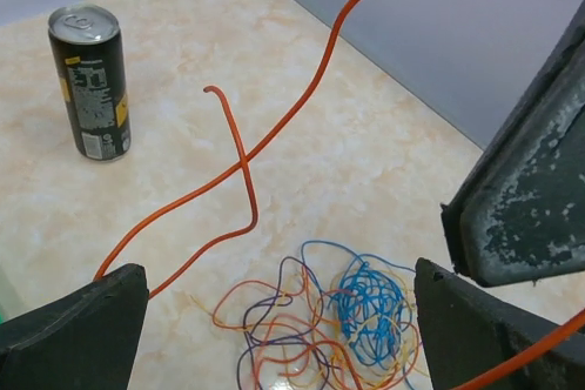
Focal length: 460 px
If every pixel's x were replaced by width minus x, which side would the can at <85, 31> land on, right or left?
Right.
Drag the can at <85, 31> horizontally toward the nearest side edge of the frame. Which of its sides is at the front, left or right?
Left.
